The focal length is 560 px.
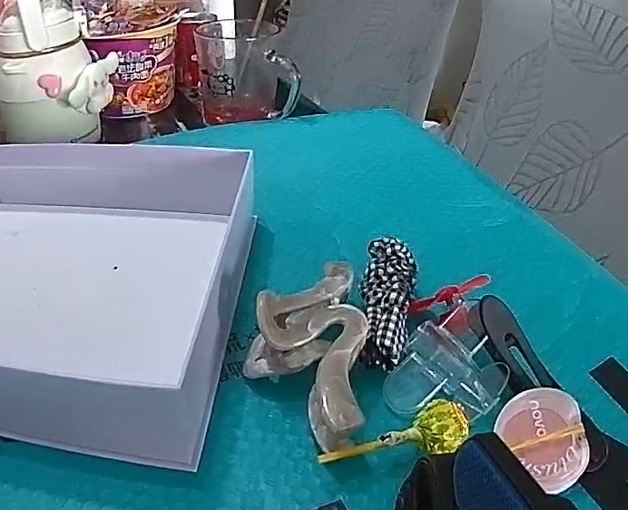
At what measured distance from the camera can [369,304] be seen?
0.318 m

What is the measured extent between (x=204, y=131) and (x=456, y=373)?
0.344 m

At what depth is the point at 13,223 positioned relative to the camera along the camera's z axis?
1.279 ft

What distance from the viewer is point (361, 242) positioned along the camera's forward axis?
0.401m

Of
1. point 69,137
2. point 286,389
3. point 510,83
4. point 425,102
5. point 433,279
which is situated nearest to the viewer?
point 286,389

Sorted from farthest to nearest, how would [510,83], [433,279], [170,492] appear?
[510,83]
[433,279]
[170,492]

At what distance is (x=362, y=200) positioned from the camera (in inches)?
17.44

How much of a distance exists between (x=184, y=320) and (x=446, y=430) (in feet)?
0.537

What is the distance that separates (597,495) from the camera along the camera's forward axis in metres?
0.237

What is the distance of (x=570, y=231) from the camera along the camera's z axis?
530 millimetres

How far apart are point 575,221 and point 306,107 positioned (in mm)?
330

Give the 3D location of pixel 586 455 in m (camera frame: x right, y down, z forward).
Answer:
(0.139, 0.096, 0.241)

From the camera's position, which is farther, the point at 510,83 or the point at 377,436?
the point at 510,83

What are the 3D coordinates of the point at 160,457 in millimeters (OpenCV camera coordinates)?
(-69, 94, 237)

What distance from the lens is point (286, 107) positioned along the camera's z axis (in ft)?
1.718

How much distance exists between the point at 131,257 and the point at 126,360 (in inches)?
3.82

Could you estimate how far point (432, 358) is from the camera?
0.933 feet

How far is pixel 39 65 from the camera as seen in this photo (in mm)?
424

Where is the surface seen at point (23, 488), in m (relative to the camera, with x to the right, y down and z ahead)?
(-0.133, 0.111, 0.219)

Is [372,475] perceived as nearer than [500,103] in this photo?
Yes

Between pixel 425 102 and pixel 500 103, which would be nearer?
pixel 500 103

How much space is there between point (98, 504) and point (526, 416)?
0.690 ft

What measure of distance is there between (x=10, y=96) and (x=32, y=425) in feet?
1.093
